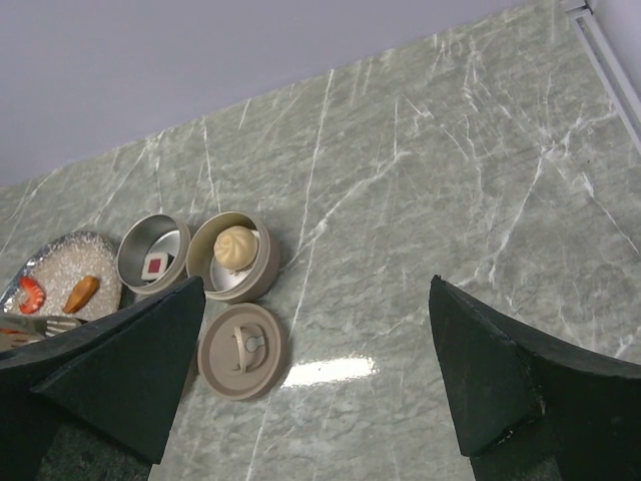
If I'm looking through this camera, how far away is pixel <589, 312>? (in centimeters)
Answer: 38.1 centimeters
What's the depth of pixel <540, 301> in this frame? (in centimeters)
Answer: 39.9 centimeters
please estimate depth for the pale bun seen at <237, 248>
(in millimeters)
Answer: 505 millimeters
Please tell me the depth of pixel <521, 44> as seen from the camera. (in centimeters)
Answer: 52.3 centimeters
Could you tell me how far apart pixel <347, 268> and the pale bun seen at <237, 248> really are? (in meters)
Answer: 0.142 meters
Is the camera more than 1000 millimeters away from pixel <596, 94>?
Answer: No
